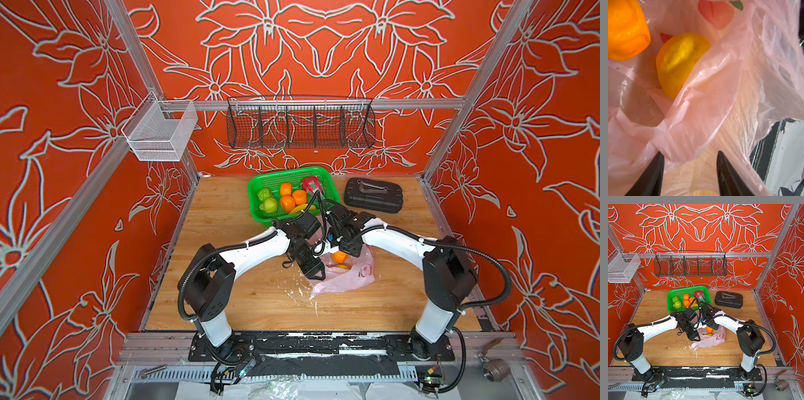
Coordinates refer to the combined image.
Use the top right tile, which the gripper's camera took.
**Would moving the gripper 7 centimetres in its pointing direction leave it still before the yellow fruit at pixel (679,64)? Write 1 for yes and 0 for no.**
0

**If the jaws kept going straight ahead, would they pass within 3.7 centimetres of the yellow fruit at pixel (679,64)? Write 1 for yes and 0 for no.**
0

